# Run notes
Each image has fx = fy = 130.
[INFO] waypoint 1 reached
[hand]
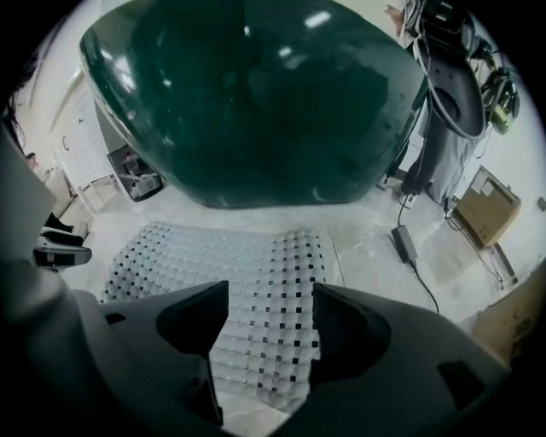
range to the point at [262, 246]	32 cm.
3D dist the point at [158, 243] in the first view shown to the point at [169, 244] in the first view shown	5 cm.
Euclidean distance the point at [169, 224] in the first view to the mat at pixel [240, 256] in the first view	28 cm.
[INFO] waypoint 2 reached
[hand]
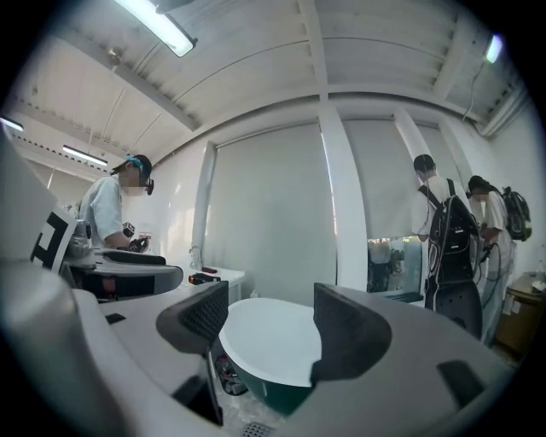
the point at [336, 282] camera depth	101 cm.
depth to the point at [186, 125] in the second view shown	140 cm.
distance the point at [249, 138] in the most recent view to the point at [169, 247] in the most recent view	188 cm.
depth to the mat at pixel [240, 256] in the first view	30 cm.
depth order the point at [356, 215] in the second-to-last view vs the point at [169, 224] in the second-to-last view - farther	The point at [356, 215] in the second-to-last view.
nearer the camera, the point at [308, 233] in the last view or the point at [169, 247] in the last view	The point at [308, 233] in the last view.
